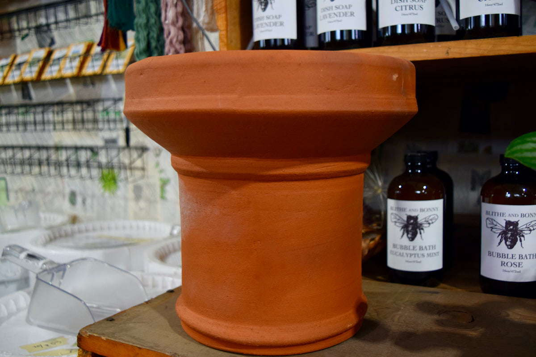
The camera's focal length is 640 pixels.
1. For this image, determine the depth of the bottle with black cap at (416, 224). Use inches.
32.8 in.
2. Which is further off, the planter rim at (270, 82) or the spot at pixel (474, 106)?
The spot at pixel (474, 106).
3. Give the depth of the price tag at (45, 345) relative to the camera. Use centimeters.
84.9 cm.
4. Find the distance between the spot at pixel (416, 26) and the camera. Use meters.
0.796 m.
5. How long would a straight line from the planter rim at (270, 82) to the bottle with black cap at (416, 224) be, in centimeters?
35.4 cm.
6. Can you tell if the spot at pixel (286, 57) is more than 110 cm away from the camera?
No.
